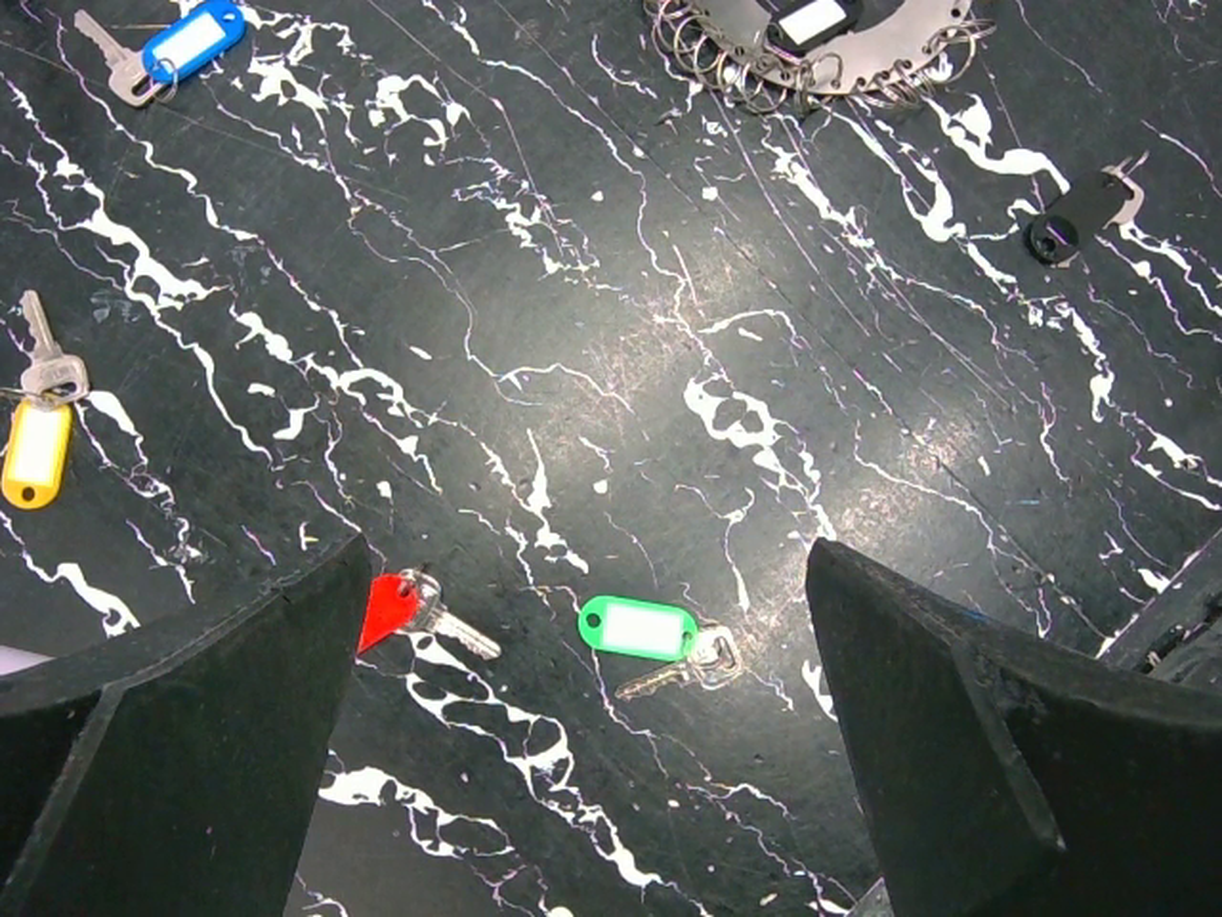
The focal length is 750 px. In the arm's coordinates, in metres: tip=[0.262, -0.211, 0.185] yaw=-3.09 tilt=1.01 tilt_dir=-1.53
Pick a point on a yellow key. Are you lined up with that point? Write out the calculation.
Yellow key: pixel (35, 457)
Spot straight below the gripper: (582, 560)
Offset right in the picture ≈ -0.230 m
Offset up in the picture ≈ 0.040 m
Picture right, in the arm's axes = (cos(yaw), sin(yaw)) = (cos(-3.09), sin(-3.09)) = (-0.999, -0.052)
Picture up, in the arm's axes = (-sin(yaw), cos(yaw)) = (0.052, -0.999)
Move = offset right * picture right + offset up * picture up = -0.230 * (-0.999, -0.052) + 0.040 * (0.052, -0.999) = (0.232, -0.028) m
Target = tip + move = (0.262, -0.211) + (0.232, -0.028) = (0.494, -0.239) m
Distance to move = sqrt(0.232^2 + (-0.028)^2) = 0.234 m
Lined up (within 0.02 m)? 0.234 >= 0.02, so no
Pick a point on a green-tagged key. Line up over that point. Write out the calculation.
Green-tagged key: pixel (617, 625)
Spot straight below the gripper: (582, 560)
Offset right in the picture ≈ 0.015 m
Offset up in the picture ≈ -0.026 m
Picture right, in the arm's axes = (cos(yaw), sin(yaw)) = (cos(-3.09), sin(-3.09)) = (-0.999, -0.052)
Picture up, in the arm's axes = (-sin(yaw), cos(yaw)) = (0.052, -0.999)
Move = offset right * picture right + offset up * picture up = 0.015 * (-0.999, -0.052) + (-0.026) * (0.052, -0.999) = (-0.016, 0.025) m
Target = tip + move = (0.262, -0.211) + (-0.016, 0.025) = (0.246, -0.186) m
Distance to move = sqrt((-0.016)^2 + 0.025^2) = 0.030 m
Already lined up (within 0.02 m)? 0.030 >= 0.02, so no
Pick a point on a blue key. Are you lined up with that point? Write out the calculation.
Blue key: pixel (210, 29)
Spot straight below the gripper: (582, 560)
Offset right in the picture ≈ -0.167 m
Offset up in the picture ≈ 0.231 m
Picture right, in the arm's axes = (cos(yaw), sin(yaw)) = (cos(-3.09), sin(-3.09)) = (-0.999, -0.052)
Picture up, in the arm's axes = (-sin(yaw), cos(yaw)) = (0.052, -0.999)
Move = offset right * picture right + offset up * picture up = -0.167 * (-0.999, -0.052) + 0.231 * (0.052, -0.999) = (0.179, -0.222) m
Target = tip + move = (0.262, -0.211) + (0.179, -0.222) = (0.441, -0.433) m
Distance to move = sqrt(0.179^2 + (-0.222)^2) = 0.285 m
Lined up (within 0.02 m)? 0.285 >= 0.02, so no
